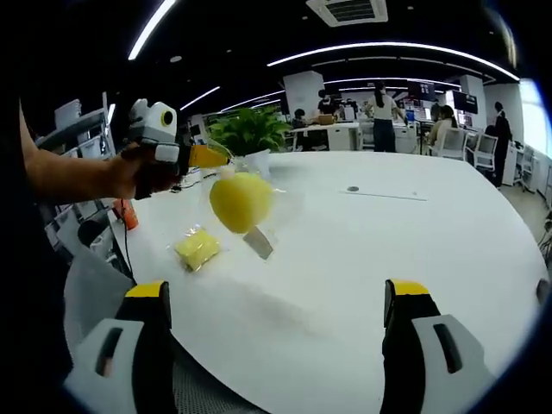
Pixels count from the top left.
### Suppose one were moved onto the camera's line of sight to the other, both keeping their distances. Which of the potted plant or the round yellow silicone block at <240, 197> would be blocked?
The potted plant.

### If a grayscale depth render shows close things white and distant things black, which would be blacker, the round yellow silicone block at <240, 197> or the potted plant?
The potted plant.

